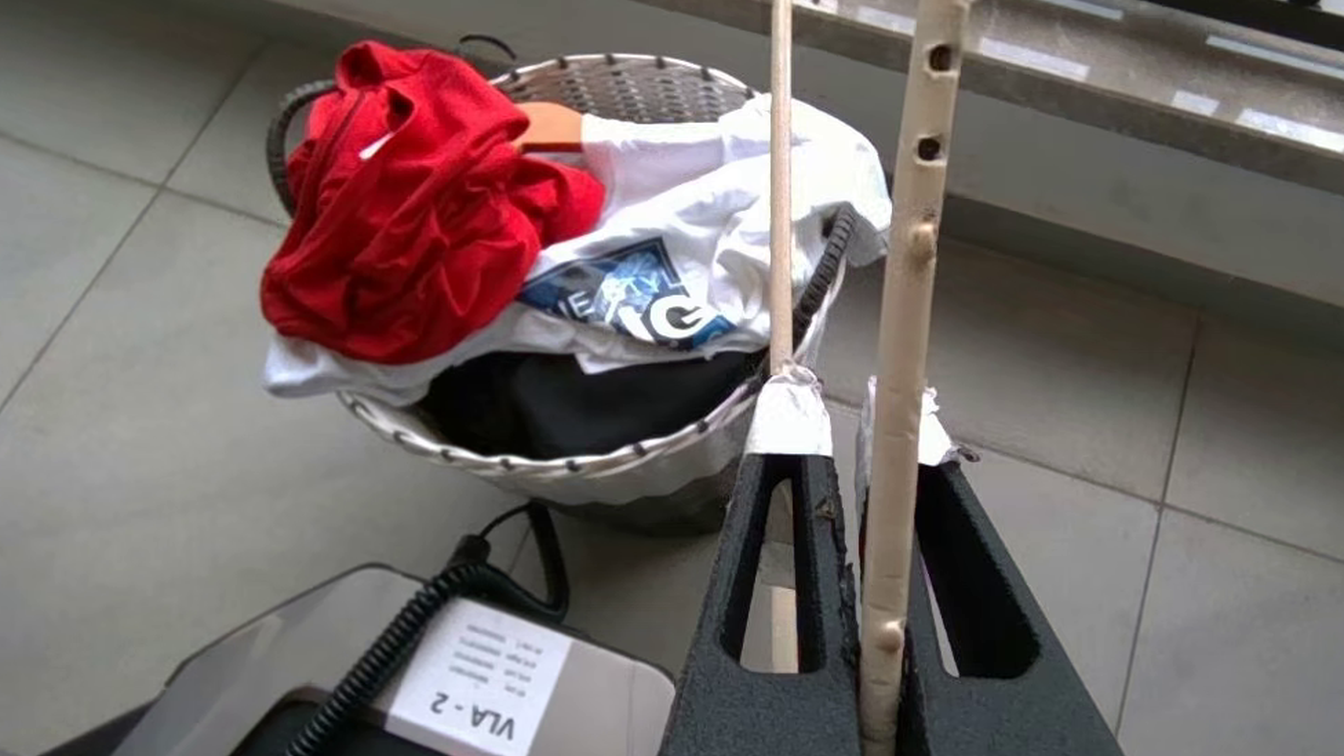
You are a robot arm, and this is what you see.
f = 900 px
Which half, top or bottom, does the red garment @ 428,221 occupy after the frame is given a three-quarter turn anticlockwise? Answer: Top
If someone blew on the red garment @ 428,221 from the side facing away from the middle of the photo, which way would it drift in the image, right or left? Answer: Right
